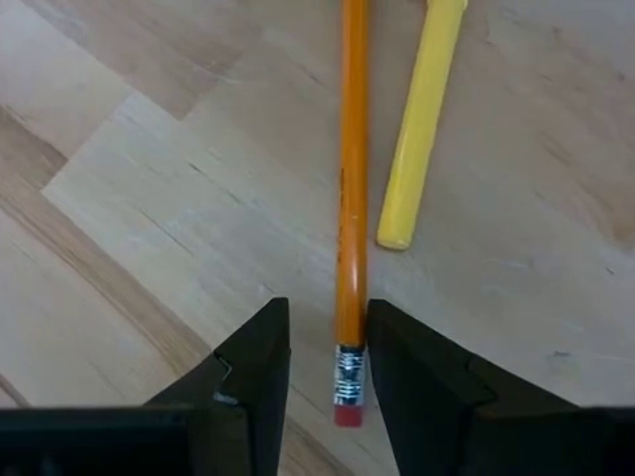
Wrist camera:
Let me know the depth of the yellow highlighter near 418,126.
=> 12.3 cm
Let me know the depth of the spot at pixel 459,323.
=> 11.5 cm
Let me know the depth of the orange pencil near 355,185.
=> 12.1 cm
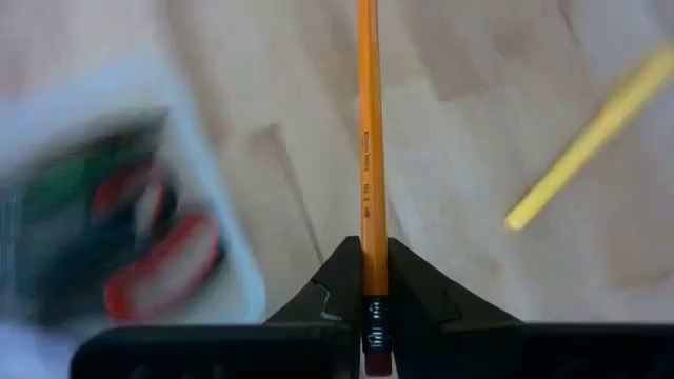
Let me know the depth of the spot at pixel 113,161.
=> 17.8 cm
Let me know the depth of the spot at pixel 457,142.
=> 18.3 cm
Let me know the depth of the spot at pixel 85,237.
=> 17.0 cm
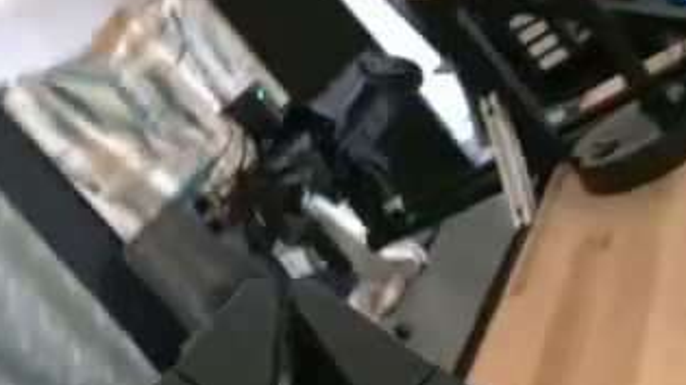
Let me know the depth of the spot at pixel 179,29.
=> 285.1 cm
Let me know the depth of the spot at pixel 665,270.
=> 51.2 cm
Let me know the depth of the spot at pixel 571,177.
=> 75.2 cm
